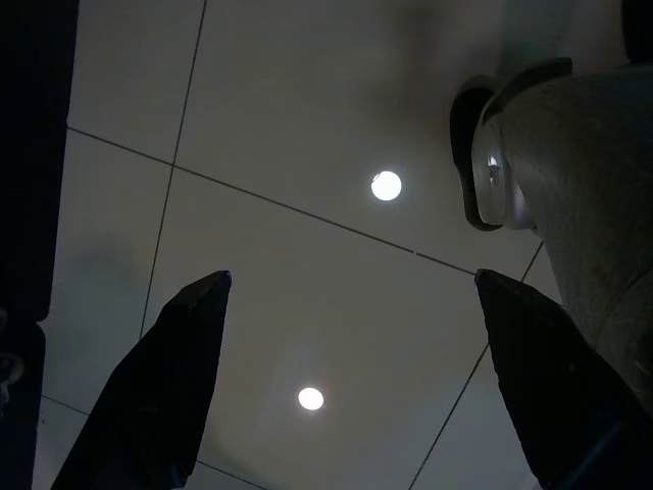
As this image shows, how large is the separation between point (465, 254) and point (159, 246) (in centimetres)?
49.8

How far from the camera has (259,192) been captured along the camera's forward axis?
0.649m

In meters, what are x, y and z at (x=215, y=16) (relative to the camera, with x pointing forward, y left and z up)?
(0.579, 0.159, 0.317)

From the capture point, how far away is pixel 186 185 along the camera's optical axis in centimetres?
66.3

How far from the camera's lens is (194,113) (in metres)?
0.628

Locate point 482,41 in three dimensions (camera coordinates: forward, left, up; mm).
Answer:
(530, -195, 259)

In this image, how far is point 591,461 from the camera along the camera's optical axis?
68 millimetres

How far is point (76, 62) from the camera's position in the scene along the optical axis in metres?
0.629

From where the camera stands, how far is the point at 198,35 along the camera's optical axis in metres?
0.597

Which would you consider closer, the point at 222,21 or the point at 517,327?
the point at 517,327

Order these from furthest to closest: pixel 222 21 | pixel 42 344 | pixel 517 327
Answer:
pixel 42 344
pixel 222 21
pixel 517 327

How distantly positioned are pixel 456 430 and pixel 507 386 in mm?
712

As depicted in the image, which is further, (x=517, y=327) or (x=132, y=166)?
(x=132, y=166)

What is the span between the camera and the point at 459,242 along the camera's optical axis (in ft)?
2.044

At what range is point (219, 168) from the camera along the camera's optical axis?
64.6cm

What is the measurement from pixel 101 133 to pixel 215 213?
0.724 feet

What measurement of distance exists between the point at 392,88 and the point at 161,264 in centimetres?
47.0

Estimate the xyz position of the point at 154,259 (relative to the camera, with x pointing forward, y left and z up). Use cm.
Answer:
(71.1, 30.0, -2.8)

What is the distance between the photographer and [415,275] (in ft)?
2.136

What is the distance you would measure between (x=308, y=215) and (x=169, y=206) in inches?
9.06

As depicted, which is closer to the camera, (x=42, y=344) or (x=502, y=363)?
(x=502, y=363)

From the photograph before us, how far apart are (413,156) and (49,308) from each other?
0.726m

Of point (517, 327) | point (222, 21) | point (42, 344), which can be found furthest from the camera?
point (42, 344)
